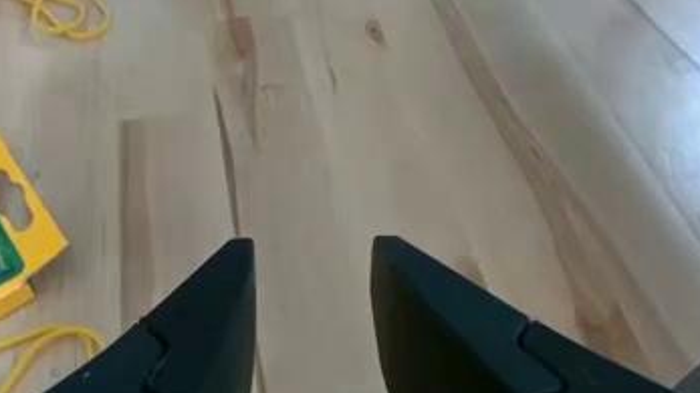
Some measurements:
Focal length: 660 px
What's the distance between pixel (x=428, y=95) and pixel (x=398, y=103)? (Unit: cm)
1.6 cm

What's the distance between pixel (x=690, y=260) and pixel (x=438, y=341)? (Unit: cm)
21.7 cm

What's the distance between pixel (x=263, y=335) and pixel (x=527, y=373)? (Unit: cm)
16.8 cm

How far away does pixel (x=475, y=33) sit from the point where this was shot? (Unit: cm)
33.6 cm

